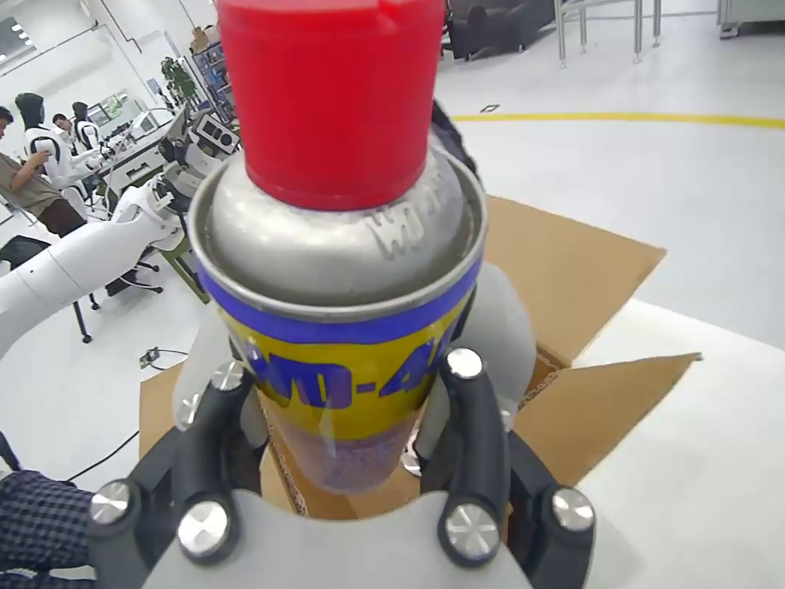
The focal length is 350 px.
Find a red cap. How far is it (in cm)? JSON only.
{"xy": [333, 52], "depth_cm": 4.6}
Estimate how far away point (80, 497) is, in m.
0.736
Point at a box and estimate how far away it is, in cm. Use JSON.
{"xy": [573, 275], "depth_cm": 29.3}
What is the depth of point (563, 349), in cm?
26.7
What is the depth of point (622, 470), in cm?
33.0
